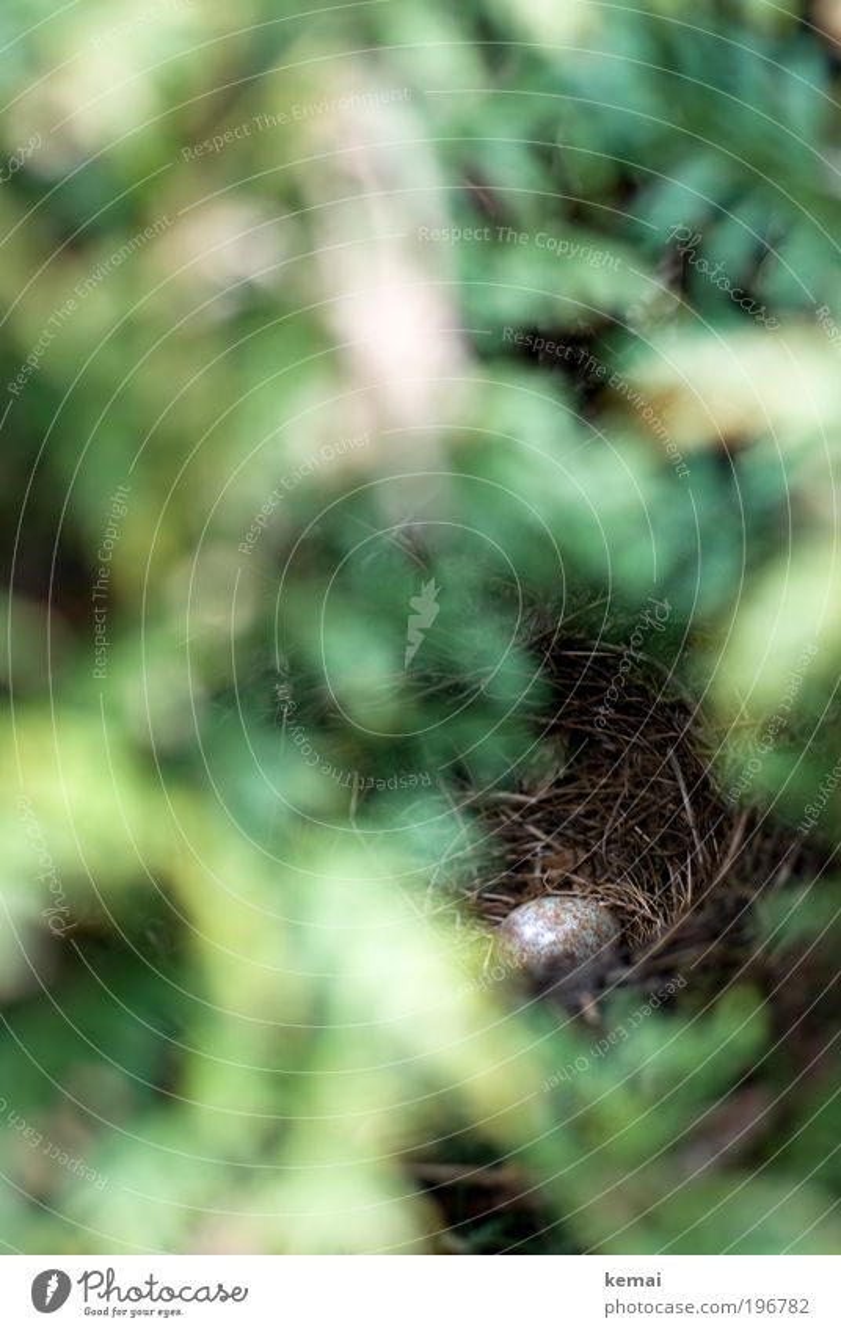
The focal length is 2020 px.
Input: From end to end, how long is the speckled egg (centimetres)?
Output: 2.8
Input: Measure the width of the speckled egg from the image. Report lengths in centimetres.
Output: 1.8
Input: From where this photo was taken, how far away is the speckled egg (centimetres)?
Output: 46.9
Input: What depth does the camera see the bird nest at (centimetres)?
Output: 48.7
